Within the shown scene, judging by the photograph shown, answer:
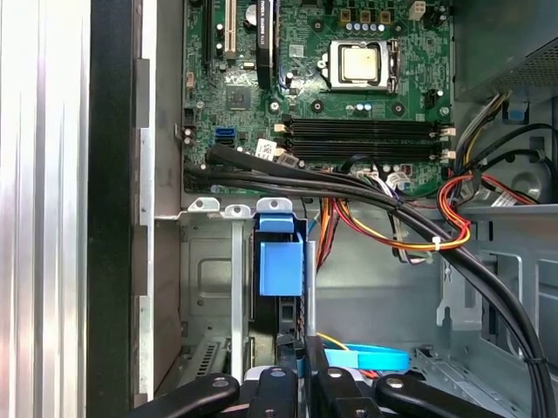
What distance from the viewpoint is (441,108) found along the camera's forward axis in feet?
1.05

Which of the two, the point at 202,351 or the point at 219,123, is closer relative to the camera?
the point at 202,351

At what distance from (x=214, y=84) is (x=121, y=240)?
8.10 inches

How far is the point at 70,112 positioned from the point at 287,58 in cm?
20.8

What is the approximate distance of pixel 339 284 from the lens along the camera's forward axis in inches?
12.97

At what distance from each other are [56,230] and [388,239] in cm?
29.3

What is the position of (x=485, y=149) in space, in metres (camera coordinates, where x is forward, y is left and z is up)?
(0.306, -0.184, 0.057)

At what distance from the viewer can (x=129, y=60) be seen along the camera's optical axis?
150 millimetres

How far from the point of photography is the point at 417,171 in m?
0.32

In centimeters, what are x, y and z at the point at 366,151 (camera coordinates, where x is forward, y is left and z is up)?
(30.8, -7.8, 5.5)

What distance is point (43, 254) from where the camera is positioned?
0.32 m

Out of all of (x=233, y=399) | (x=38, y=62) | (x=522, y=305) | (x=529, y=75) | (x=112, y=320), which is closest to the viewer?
(x=233, y=399)

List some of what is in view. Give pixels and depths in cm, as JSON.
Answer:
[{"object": "disk", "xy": [281, 270], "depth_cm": 16.6}, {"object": "drive cage", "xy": [206, 278], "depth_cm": 32.0}]

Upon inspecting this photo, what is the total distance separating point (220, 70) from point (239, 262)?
208 mm

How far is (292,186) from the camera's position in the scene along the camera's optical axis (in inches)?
9.53

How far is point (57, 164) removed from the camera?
1.040 ft

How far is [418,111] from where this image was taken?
31.9 cm

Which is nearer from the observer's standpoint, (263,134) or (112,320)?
(112,320)
